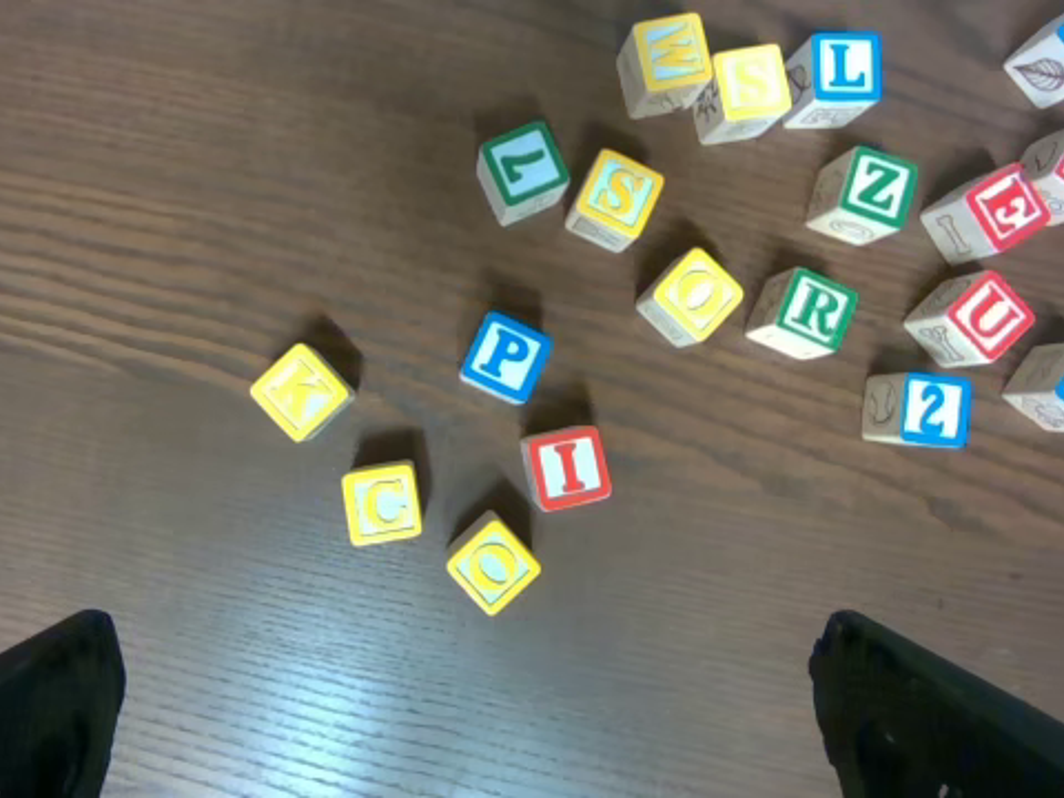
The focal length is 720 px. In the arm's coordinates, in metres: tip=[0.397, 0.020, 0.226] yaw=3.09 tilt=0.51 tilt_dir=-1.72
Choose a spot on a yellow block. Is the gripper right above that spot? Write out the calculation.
Yellow block: at (380, 488)
Going straight down, the gripper lands at: (430, 501)
Error right in the image ≈ -0.020 m
Error up in the image ≈ 0.008 m
Image right, in the arm's axes = (cos(yaw), sin(yaw)) = (cos(3.09), sin(3.09)) = (-0.999, 0.052)
Image up, in the arm's axes = (-sin(yaw), cos(yaw)) = (-0.052, -0.999)
Move = error right · image right + error up · image up = -0.020 · (-0.999, 0.052) + 0.008 · (-0.052, -0.999) = (0.020, -0.009) m
New position = tip + move = (0.397, 0.020) + (0.020, -0.009) = (0.417, 0.011) m
Distance to move = √(0.020² + (-0.009)²) = 0.022 m
Lined up (within 0.02 m)? 0.022 ≥ 0.02, so no
